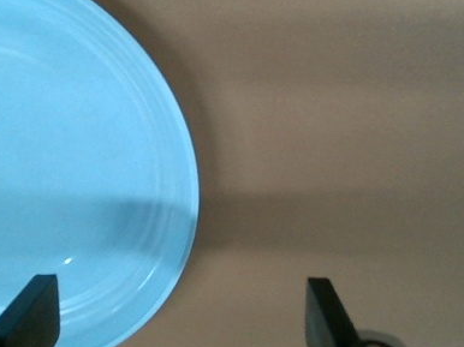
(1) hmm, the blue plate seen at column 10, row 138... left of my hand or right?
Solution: left
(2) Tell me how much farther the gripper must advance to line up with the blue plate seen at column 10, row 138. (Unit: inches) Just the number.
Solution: 2.1
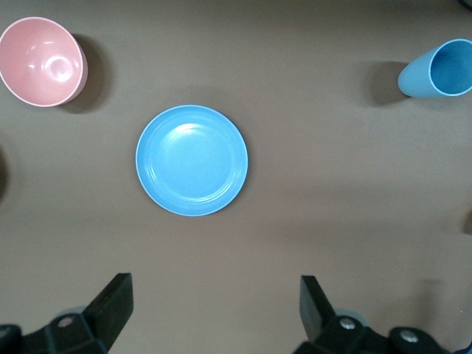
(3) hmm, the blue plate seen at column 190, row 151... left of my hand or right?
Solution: left
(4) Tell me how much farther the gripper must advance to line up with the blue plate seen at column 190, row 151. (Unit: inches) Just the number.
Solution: 14.5
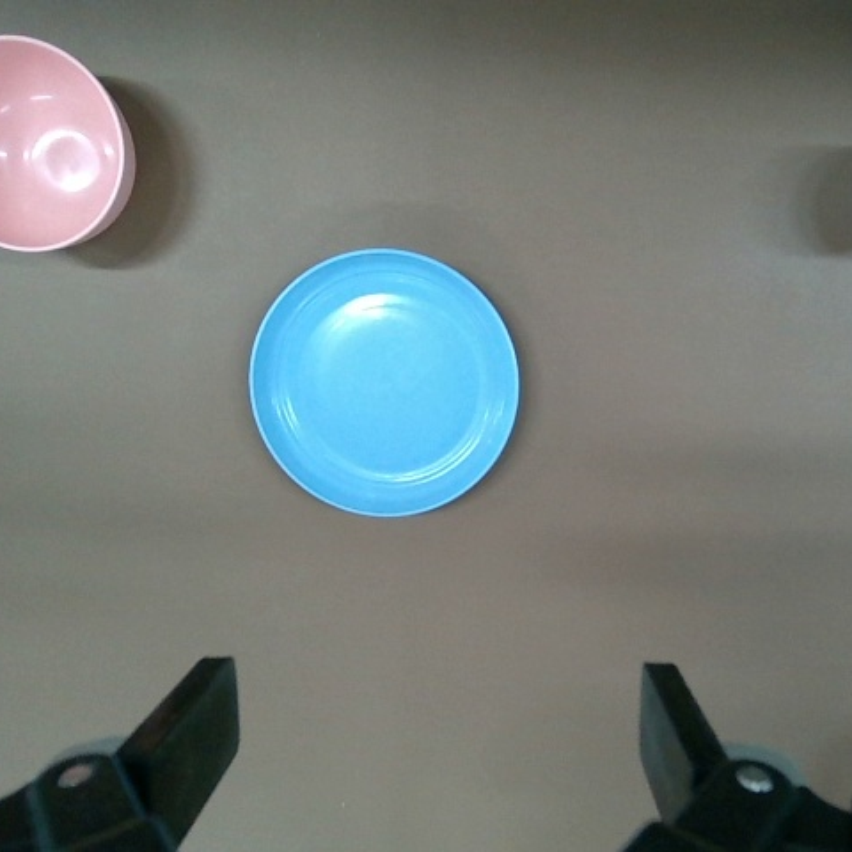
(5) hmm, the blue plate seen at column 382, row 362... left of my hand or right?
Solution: left
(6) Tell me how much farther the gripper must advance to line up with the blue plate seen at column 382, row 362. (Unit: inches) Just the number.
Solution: 14.5
